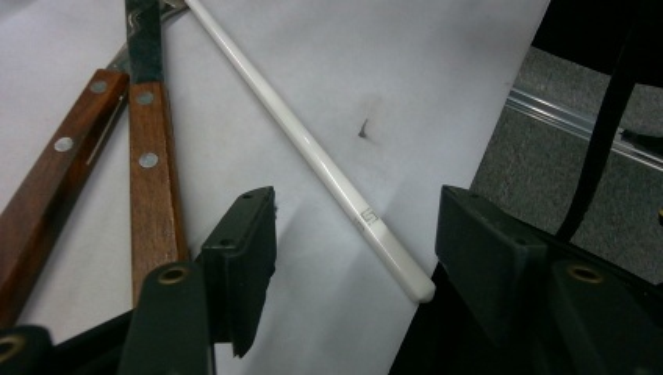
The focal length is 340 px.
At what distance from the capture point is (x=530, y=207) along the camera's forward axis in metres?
0.815

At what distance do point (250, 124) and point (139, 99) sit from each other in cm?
4.1

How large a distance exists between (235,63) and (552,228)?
0.869 meters

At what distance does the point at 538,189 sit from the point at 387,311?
888 mm

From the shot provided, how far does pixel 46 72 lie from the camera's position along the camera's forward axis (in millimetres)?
143

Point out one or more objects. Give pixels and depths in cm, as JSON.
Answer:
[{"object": "slim white plastic chopstick", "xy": [313, 153], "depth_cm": 12.7}]

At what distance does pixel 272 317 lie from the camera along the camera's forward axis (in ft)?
0.338

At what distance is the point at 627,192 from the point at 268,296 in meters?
1.088

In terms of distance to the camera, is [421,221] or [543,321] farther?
[421,221]

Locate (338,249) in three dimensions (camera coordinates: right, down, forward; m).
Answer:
(0.002, 0.020, 0.114)

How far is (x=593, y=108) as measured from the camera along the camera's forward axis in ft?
3.180

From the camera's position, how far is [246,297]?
0.067m

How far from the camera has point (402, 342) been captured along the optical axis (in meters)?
0.102

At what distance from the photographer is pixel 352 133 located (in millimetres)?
136

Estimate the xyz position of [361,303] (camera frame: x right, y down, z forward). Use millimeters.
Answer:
(10, 36, 106)

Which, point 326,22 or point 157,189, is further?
point 326,22

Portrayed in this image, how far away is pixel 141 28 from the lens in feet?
0.479

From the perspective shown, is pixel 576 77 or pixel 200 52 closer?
pixel 200 52
